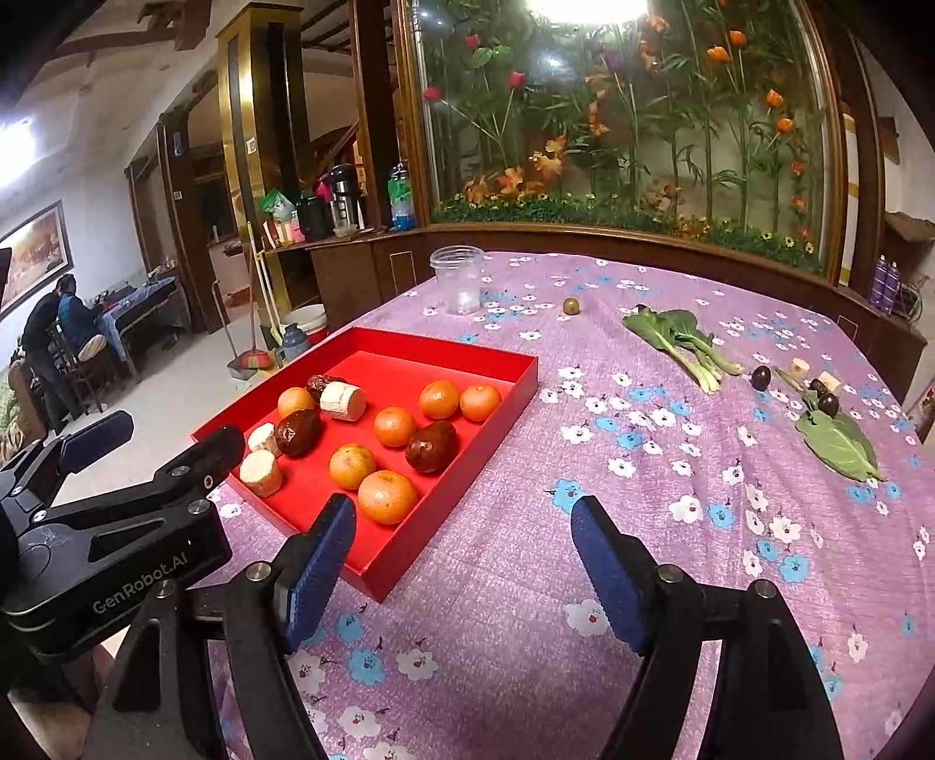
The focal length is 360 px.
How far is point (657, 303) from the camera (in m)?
0.49
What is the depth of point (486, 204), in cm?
133.0
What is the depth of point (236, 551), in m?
0.20
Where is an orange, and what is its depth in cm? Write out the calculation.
Pixel: (387, 497)
Opposite edges: (369, 518), (402, 474)
Apparent size = √((402 - 369)² + (518 - 474)²) = 55 px
Real size ≈ 3.3 cm
Depth = focal length · real size / apparent size = 360 · 3.3 / 55 = 21.6 cm
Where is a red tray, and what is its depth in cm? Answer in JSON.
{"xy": [391, 365], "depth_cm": 38.8}
